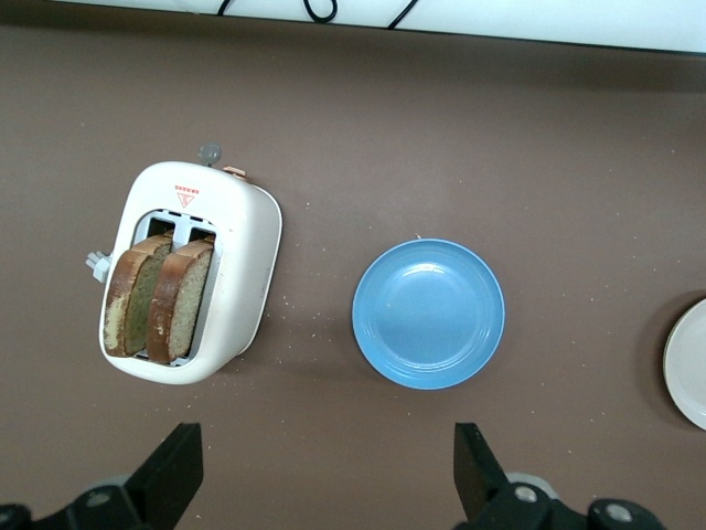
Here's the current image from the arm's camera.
> Is the blue plate seen at <427, 303> beyond where the jaws end up after a 20 cm advance along their pointing direction? Reply YES or NO.
YES
> Identify whether the blue plate seen at <427, 303> is left or right of the gripper in the image.
right
